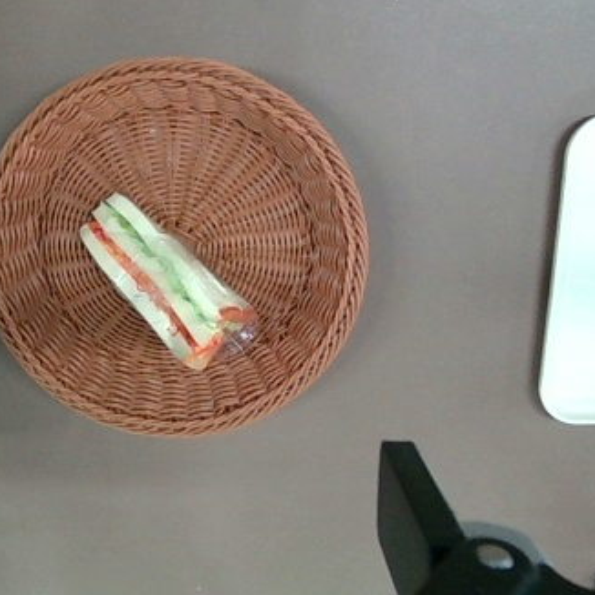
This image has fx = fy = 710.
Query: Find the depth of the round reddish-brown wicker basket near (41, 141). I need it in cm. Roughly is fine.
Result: 52 cm.
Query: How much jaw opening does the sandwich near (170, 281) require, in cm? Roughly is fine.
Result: 5 cm.
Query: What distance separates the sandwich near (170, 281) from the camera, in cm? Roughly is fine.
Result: 49 cm.
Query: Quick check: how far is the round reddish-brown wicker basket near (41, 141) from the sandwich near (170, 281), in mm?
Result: 143 mm.
